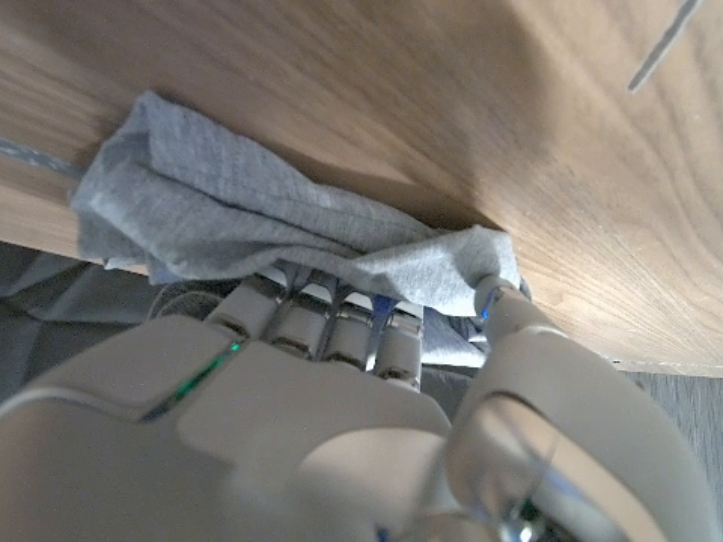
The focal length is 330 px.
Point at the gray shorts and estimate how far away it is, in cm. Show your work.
Position in the image: (274, 226)
Endpoints: (91, 164), (469, 316)
Apparent size = sqrt((469 - 91)**2 + (316 - 164)**2) = 407 px
True size ~ 13.1 cm
Distance = focal length * true size / apparent size = 330 * 13.1 / 407 = 10.6 cm
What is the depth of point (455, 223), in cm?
12.6
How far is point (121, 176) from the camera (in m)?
0.091
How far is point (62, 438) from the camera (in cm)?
5.1
